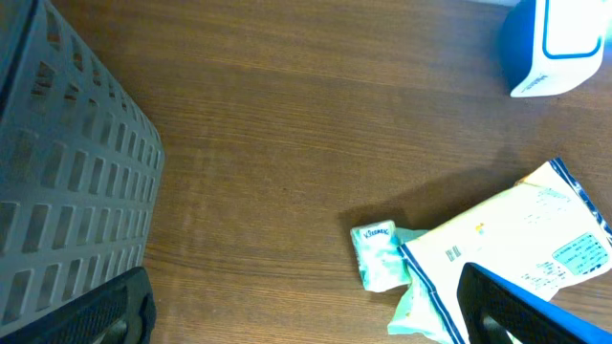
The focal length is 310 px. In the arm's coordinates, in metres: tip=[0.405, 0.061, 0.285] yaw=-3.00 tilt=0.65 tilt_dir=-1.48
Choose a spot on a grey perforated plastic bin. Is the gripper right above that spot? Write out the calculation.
Grey perforated plastic bin: at (81, 152)
Where the gripper would land: (296, 245)
Offset right in the image ≈ -0.147 m
Offset up in the image ≈ 0.066 m
Image right, in the arm's axes = (cos(yaw), sin(yaw)) = (cos(-3.00), sin(-3.00)) = (-0.990, -0.141)
Image up, in the arm's axes = (-sin(yaw), cos(yaw)) = (0.141, -0.990)
Move = offset right · image right + offset up · image up = -0.147 · (-0.990, -0.141) + 0.066 · (0.141, -0.990) = (0.155, -0.045) m
Goal = tip + move = (0.405, 0.061) + (0.155, -0.045) = (0.560, 0.016) m
Length of the move = √(0.155² + (-0.045)²) = 0.161 m
Lined up (within 0.02 m)? 0.161 ≥ 0.02, so no
